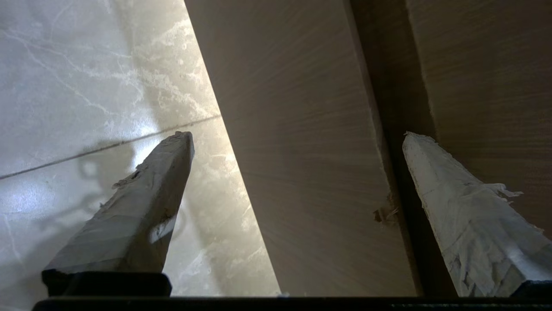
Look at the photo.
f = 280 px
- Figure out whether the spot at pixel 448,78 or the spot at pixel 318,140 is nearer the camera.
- the spot at pixel 448,78
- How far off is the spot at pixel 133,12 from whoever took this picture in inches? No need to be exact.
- 20 inches
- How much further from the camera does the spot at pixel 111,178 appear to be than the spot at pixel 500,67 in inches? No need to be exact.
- 16 inches
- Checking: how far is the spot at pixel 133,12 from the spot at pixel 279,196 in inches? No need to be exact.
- 18 inches
